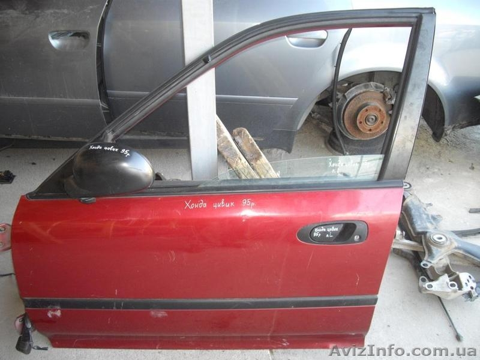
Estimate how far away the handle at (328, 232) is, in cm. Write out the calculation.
Opposite edges: (297, 234), (368, 231)
True span ≈ 19.6 cm
Apparent span = √((368 − 297)² + (234 − 231)²) = 71 px
Focal length ≈ 530 px
Distance = focal length × true span / apparent span = 530 × 19.6 / 71 = 146.3 cm
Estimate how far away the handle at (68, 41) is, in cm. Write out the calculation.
Opposite edges: (48, 39), (89, 39)
True span ≈ 17.8 cm
Apparent span = 89 − 48 = 41 px
Distance = focal length × true span / apparent span = 530 × 17.8 / 41 = 230.1 cm
